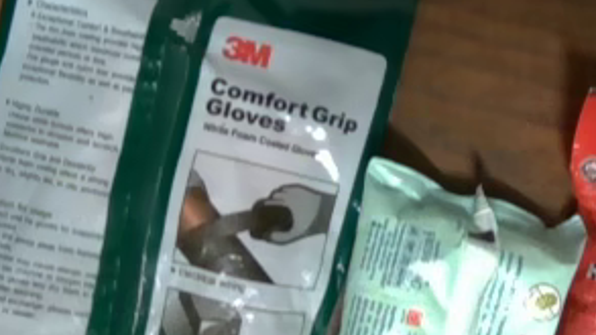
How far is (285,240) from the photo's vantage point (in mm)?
231

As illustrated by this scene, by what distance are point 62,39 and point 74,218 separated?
2.40 inches

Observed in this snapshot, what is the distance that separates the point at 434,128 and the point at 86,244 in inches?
4.99

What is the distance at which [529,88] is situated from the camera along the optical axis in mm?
238

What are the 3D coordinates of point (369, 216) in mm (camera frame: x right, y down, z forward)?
(25, 17, 225)

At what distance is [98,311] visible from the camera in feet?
0.788

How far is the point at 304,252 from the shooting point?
0.232 meters

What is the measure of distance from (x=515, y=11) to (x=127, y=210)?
15.5 cm

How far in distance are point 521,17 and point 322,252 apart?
11.4 centimetres

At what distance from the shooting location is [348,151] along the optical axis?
0.767 ft

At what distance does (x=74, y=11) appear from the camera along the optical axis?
9.69 inches

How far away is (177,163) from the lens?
0.233 m

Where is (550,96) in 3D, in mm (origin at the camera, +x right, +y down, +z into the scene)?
(94, -27, 237)

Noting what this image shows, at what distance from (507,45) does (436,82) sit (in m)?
0.030

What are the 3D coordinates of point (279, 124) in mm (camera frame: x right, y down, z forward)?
(-5, -14, 232)

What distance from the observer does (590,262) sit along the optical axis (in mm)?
212

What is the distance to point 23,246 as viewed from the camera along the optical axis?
0.804 feet

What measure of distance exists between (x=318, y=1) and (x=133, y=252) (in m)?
0.107
